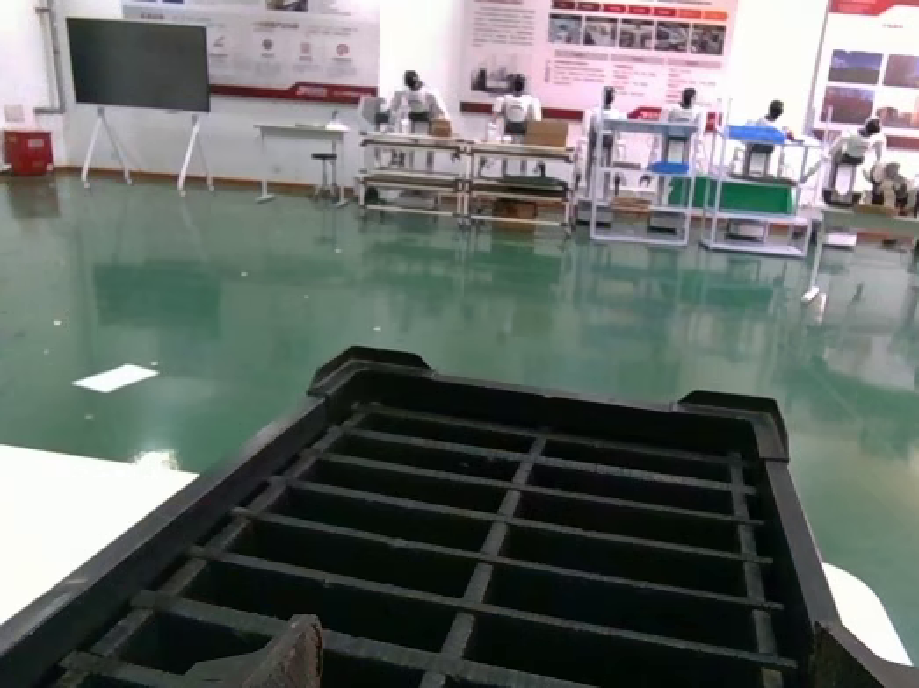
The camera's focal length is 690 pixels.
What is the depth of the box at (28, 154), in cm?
641.4
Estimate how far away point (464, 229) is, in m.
6.053
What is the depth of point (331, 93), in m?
6.492
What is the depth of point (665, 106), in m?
6.273
